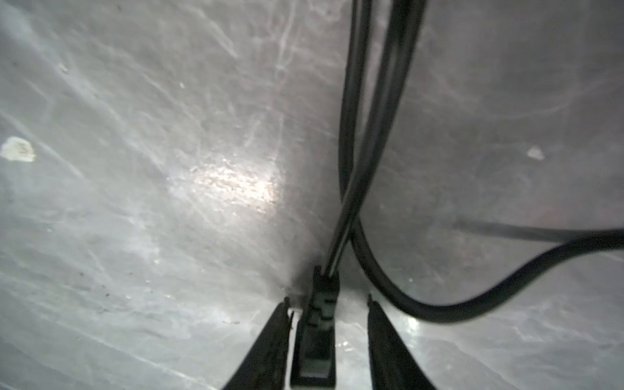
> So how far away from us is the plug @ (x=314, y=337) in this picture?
Approx. 2.9in
